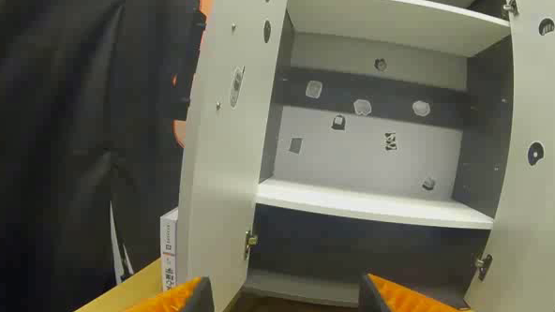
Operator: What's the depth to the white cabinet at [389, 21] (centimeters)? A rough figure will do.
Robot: 57
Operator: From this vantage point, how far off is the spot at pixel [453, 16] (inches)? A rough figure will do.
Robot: 18
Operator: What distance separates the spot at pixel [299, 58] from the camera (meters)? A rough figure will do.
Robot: 0.77
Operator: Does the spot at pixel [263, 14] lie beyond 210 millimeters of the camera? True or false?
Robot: true
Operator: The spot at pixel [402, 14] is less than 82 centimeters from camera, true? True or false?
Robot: true
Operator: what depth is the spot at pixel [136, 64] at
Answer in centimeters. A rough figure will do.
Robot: 98
